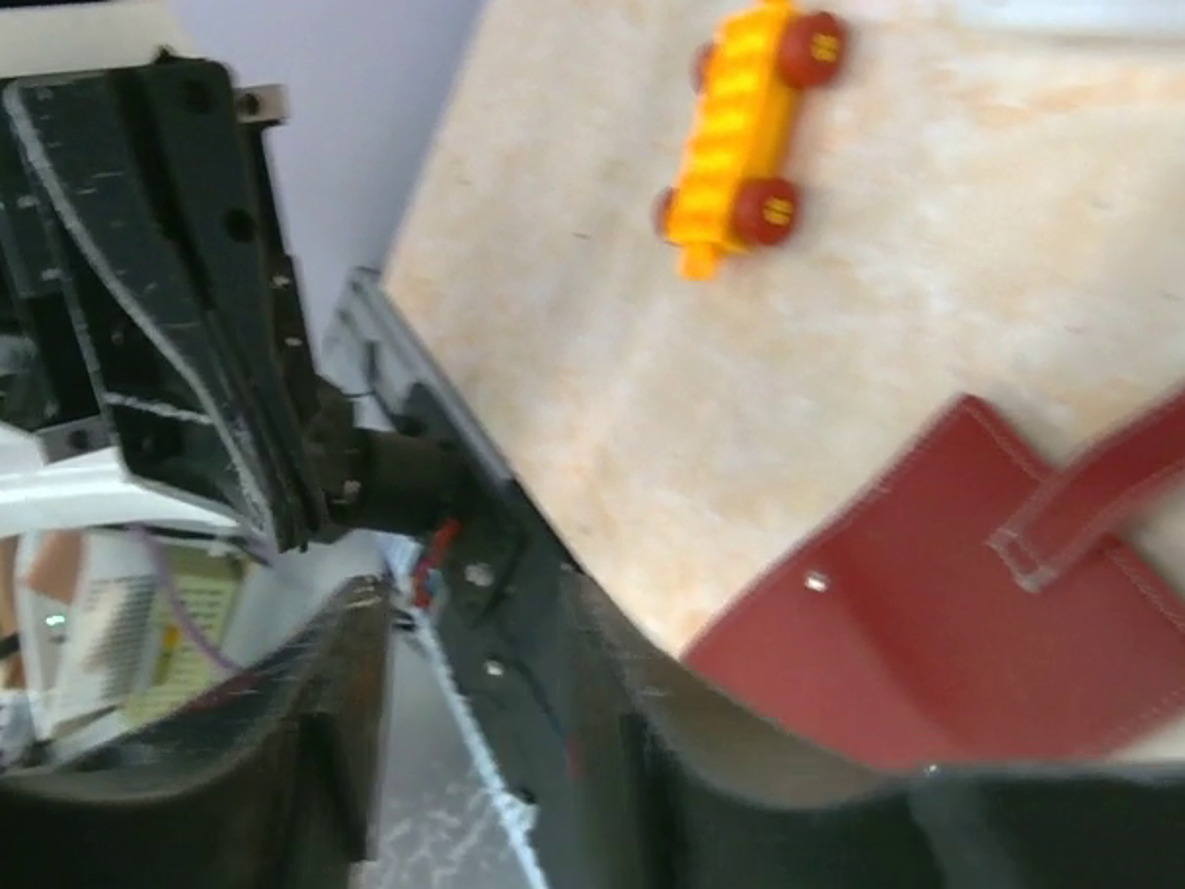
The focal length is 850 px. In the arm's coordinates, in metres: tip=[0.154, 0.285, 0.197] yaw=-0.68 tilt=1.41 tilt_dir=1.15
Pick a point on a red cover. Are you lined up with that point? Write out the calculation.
Red cover: pixel (959, 632)
Spot straight below the gripper: (1007, 675)
Gap right in the image ≈ -0.011 m
Gap up in the image ≈ 0.015 m
Image right, in the arm's axes = (cos(yaw), sin(yaw)) = (cos(-0.68), sin(-0.68)) = (0.778, -0.629)
Image up, in the arm's axes = (-sin(yaw), cos(yaw)) = (0.629, 0.778)
Move = gap right × image right + gap up × image up = -0.011 × (0.778, -0.629) + 0.015 × (0.629, 0.778) = (0.001, 0.019) m
New position = tip + move = (0.154, 0.285) + (0.001, 0.019) = (0.155, 0.304) m
Length of the move = √(0.001² + 0.019²) = 0.019 m
Lined up (within 0.02 m)? 0.019 < 0.02, so yes
